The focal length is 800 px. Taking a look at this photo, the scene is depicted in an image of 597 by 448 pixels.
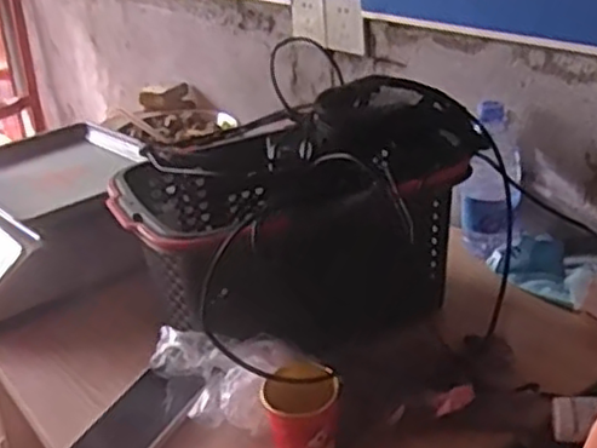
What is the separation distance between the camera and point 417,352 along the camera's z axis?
787mm

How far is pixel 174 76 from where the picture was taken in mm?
1768

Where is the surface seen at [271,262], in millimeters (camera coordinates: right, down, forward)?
(-27, 39, 817)

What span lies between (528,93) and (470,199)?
0.150 m

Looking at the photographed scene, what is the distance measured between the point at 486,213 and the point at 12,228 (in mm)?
583

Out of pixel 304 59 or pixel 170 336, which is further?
pixel 304 59

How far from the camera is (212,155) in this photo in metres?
0.973

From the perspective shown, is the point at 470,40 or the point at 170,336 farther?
the point at 470,40

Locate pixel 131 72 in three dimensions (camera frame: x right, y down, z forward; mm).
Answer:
(-407, -370, 1952)

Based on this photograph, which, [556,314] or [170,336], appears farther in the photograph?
[556,314]

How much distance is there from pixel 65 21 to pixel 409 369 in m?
1.736

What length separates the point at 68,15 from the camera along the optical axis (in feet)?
7.118

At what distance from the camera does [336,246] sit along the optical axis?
810mm

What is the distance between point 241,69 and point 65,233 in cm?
60.5

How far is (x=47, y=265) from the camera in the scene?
102.4 cm

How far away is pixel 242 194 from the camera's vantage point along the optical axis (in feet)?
3.254

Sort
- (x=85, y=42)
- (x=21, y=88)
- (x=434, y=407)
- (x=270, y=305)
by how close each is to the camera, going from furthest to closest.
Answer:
(x=21, y=88)
(x=85, y=42)
(x=270, y=305)
(x=434, y=407)

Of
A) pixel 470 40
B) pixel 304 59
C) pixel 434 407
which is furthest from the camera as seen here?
pixel 304 59

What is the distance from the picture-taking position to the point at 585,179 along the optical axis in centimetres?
95.3

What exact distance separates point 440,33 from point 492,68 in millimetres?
102

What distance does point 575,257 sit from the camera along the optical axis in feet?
3.062

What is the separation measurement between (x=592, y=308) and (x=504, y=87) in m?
0.303

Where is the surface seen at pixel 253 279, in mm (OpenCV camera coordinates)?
(-46, 56, 817)
